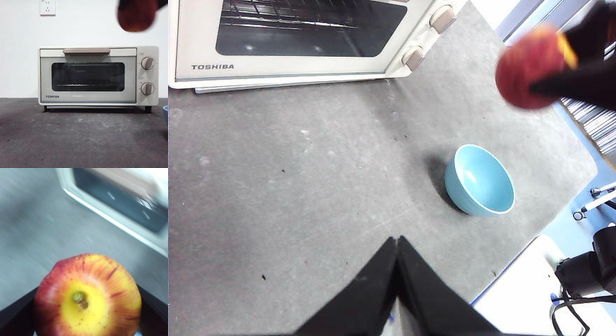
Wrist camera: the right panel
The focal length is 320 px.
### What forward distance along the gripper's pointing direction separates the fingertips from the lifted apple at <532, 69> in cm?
17.1 centimetres along the approach axis.

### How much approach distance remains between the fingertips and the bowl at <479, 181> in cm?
About 39.7 centimetres.

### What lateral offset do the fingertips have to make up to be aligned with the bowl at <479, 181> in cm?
About 14.0 centimetres to the right.

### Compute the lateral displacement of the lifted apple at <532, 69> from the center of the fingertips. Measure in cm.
11.0 centimetres to the right to line up with the lifted apple at <532, 69>.

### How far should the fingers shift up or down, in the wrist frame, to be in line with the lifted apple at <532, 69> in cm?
Move 5.6 centimetres up.

